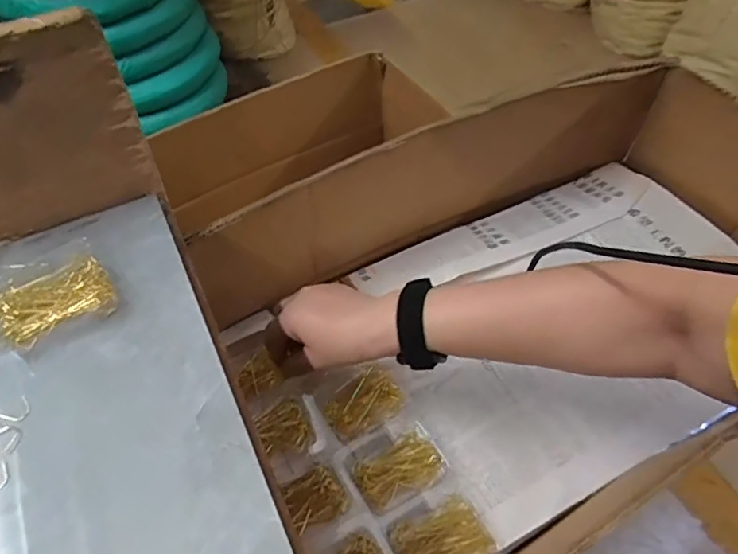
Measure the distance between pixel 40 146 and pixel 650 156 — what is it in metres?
0.651

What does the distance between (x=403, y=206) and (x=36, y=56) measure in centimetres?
41.2

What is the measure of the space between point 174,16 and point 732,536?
1.564 metres

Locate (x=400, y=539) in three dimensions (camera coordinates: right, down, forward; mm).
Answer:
(25, 214, 458)

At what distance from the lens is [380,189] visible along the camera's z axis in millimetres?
598

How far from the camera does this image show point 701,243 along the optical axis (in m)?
0.642

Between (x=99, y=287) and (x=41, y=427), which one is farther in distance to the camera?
(x=99, y=287)

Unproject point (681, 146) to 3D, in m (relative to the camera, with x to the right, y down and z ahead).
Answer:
(0.343, -0.143, 0.644)

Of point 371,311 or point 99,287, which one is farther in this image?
point 371,311

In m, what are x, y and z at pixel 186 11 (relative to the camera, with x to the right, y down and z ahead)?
(-0.461, -0.670, 1.369)

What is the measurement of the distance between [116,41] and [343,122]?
55.0cm

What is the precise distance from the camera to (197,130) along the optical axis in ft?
3.668

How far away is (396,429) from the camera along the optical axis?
523 millimetres

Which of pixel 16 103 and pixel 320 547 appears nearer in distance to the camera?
pixel 16 103

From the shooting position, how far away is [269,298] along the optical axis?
60.0 centimetres

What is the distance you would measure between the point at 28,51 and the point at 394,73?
789mm

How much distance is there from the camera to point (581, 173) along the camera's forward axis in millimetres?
743

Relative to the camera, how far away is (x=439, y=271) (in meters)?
0.617

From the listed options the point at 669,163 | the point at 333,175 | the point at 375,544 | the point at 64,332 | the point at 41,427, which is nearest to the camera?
the point at 41,427

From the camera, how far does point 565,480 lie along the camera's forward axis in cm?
49.7

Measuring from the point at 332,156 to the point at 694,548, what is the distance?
3.299 feet

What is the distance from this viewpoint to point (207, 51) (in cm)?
146.6

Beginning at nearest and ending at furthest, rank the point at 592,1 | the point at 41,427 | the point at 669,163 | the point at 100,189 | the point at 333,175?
the point at 41,427, the point at 100,189, the point at 333,175, the point at 669,163, the point at 592,1
